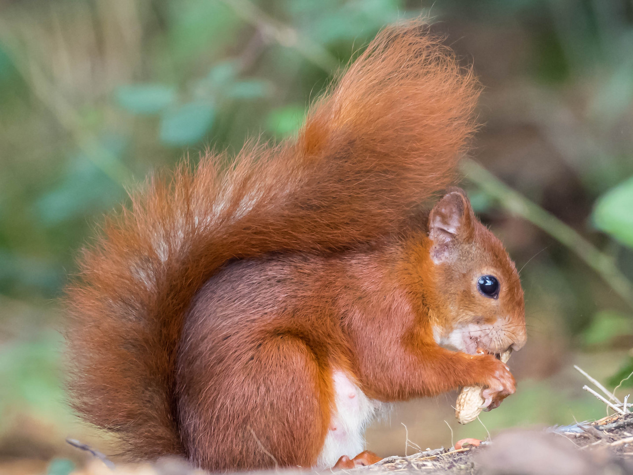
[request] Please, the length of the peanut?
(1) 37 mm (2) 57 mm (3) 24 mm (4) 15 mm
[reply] 1
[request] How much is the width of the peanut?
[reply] 11 mm
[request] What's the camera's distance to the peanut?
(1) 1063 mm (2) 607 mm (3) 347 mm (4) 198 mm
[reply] 3
